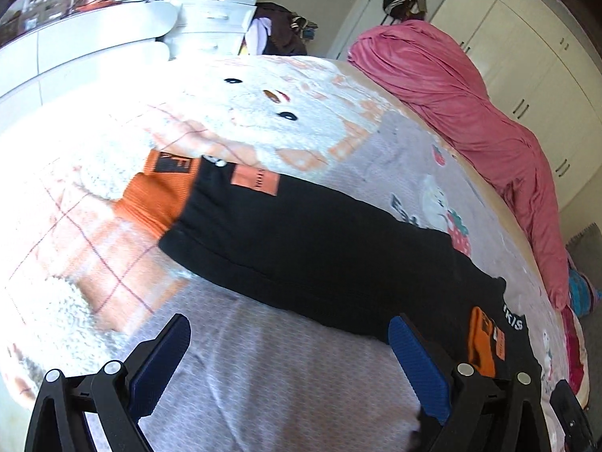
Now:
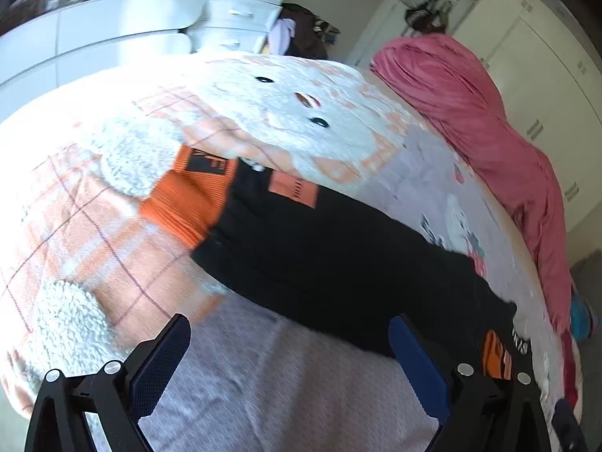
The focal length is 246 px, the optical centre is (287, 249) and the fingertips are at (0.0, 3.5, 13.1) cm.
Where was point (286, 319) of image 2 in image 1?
[246, 298]
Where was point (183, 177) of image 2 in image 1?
[151, 178]
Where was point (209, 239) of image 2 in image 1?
[172, 230]
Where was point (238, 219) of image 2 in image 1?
[200, 210]
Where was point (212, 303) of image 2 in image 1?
[178, 287]
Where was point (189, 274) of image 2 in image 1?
[158, 262]
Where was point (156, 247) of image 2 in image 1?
[130, 241]
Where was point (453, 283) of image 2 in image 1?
[428, 259]
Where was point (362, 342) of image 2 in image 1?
[326, 320]
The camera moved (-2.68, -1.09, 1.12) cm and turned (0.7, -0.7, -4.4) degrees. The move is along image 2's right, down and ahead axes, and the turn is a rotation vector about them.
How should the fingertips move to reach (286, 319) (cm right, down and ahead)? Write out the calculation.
Same point in image 1: (246, 298)
Lens distortion: small
Without the rotation = (246, 298) rotated by (-0.7, 0.7, 4.4) degrees = (245, 298)
Disparity in x = 245 − 286 = -41 px
Pixels from centre = 245 − 287 = -42 px
Depth = (focal length × move right − pixels from centre × move ahead) / disparity = (246 × (-2.68) − (-42) × 1.12) / (-41) = (-659.28 − (-47.04)) / (-41) = -612.24 / (-41) = 14.9 cm
Right of the camera = (x − centre x) × depth / focal length = (286 − 287) × 14.9 / 246 = -0.1 cm
Down from the camera = (y − centre y) × depth / focal length = (319 − 249) × 14.9 / 246 = 4.2 cm
From the fingertips = (right, down, depth) − fingertips = (-0.1, 4.2, 14.9) − (0.0, 3.5, 13.1) = (-0.1, 0.7, 1.8) cm
Is that point where the fingertips would close? no
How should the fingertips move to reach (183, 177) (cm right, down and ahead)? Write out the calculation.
Same point in image 1: (151, 178)
Lens distortion: too large to triangulate
Estimated depth ≈ 15.8 cm
Right of the camera ≈ -7.4 cm
Down from the camera ≈ -5.1 cm
From the fingertips = (right, down, depth) − fingertips = (-7.4, -5.1, 15.8) − (0.0, 3.5, 13.1) = (-7.4, -8.6, 2.7) cm
Is that point where the fingertips would close? no
